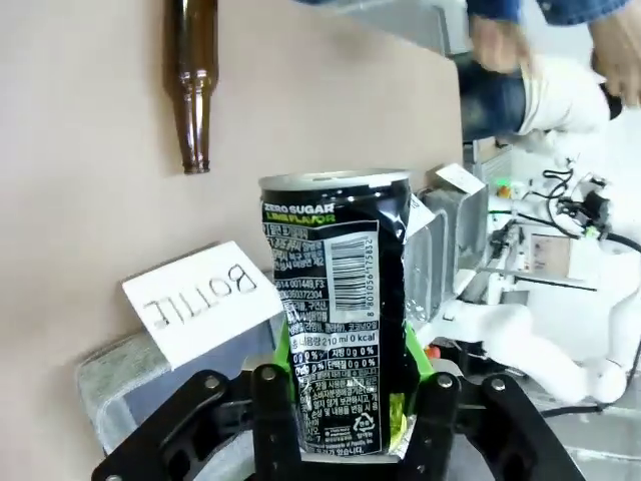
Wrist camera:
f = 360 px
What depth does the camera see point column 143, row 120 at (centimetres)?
30.1 cm
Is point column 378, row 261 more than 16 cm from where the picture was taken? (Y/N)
N
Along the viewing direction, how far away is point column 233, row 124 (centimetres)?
38.9 cm
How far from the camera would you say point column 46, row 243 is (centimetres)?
23.8 cm
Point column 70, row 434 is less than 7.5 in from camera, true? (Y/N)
N
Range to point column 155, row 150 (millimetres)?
314 mm
